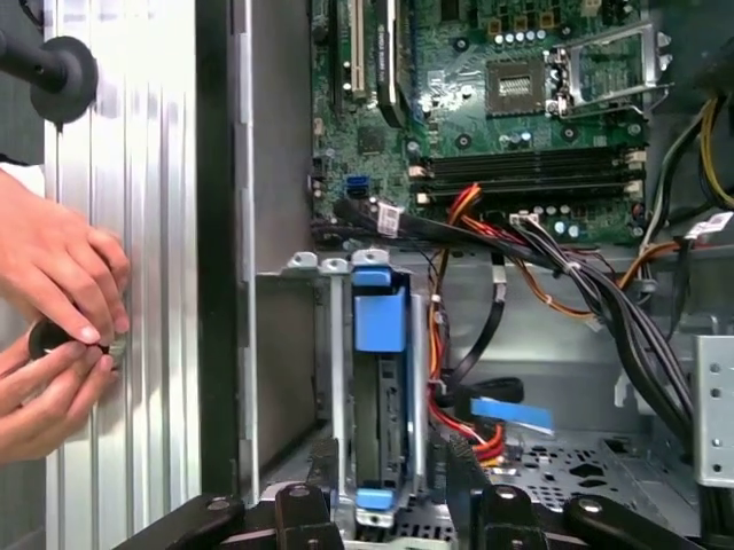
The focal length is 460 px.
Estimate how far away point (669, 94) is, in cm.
29.4
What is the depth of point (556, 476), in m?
0.288
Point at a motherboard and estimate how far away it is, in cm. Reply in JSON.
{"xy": [444, 96], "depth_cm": 34.7}
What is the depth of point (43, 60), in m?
0.414
